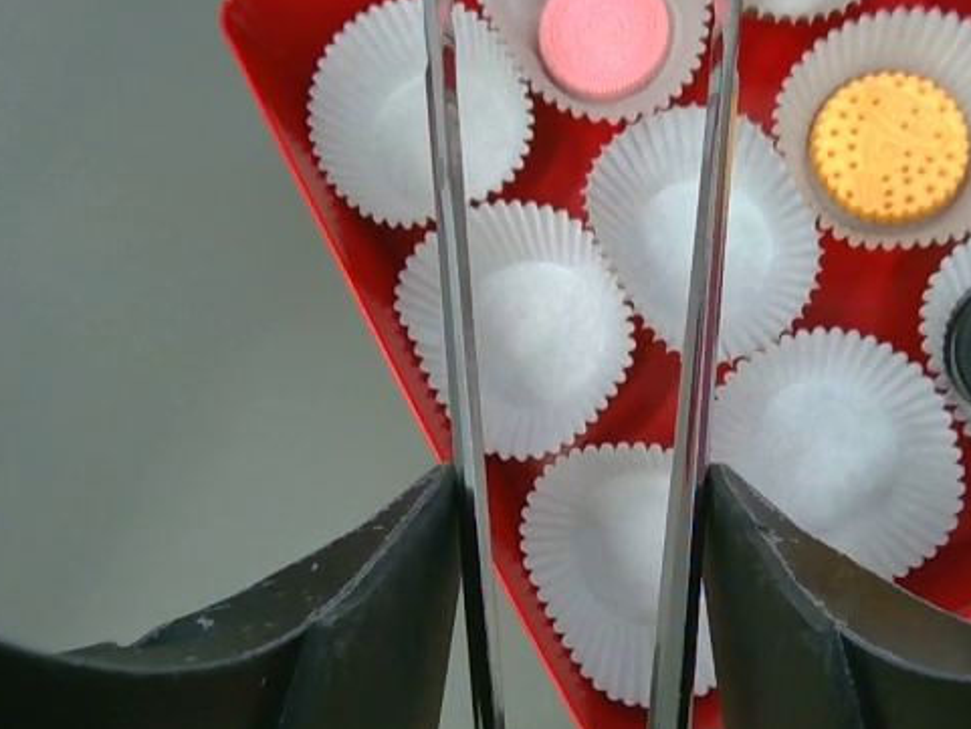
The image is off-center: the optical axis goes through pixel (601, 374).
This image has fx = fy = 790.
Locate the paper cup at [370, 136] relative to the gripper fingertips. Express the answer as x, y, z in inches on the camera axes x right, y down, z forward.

(-2.8, -3.8, 4.2)

